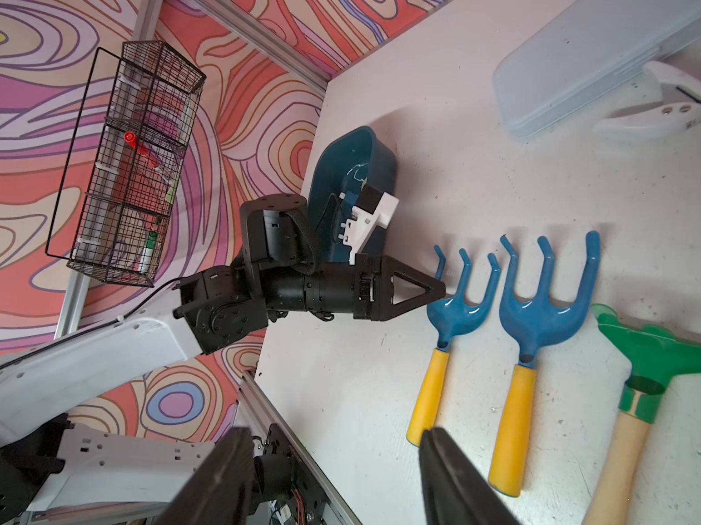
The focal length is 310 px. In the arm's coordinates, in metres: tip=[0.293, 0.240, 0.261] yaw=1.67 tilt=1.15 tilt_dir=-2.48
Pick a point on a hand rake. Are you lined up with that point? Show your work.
Hand rake: pixel (453, 320)
Spot straight below the gripper: (588, 431)
Offset right in the picture ≈ -0.097 m
Offset up in the picture ≈ 0.103 m
Picture right, in the arm's axes = (cos(yaw), sin(yaw)) = (cos(1.67), sin(1.67)) = (-0.099, 0.995)
Picture up, in the arm's axes = (-sin(yaw), cos(yaw)) = (-0.995, -0.099)
Move = offset right * picture right + offset up * picture up = -0.097 * (-0.099, 0.995) + 0.103 * (-0.995, -0.099) = (-0.093, -0.107) m
Goal = tip + move = (0.293, 0.240) + (-0.093, -0.107) = (0.200, 0.133) m
Length of the move = sqrt((-0.093)^2 + (-0.107)^2) = 0.142 m
Lined up (within 0.02 m)? 0.142 >= 0.02, so no
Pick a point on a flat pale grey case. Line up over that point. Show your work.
Flat pale grey case: pixel (604, 62)
Spot straight below the gripper: (588, 431)
Offset right in the picture ≈ 0.095 m
Offset up in the picture ≈ 0.271 m
Picture right, in the arm's axes = (cos(yaw), sin(yaw)) = (cos(1.67), sin(1.67)) = (-0.099, 0.995)
Picture up, in the arm's axes = (-sin(yaw), cos(yaw)) = (-0.995, -0.099)
Move = offset right * picture right + offset up * picture up = 0.095 * (-0.099, 0.995) + 0.271 * (-0.995, -0.099) = (-0.279, 0.068) m
Goal = tip + move = (0.293, 0.240) + (-0.279, 0.068) = (0.014, 0.308) m
Length of the move = sqrt((-0.279)^2 + 0.068^2) = 0.287 m
Lined up before the move (within 0.02 m)? 0.287 >= 0.02, so no
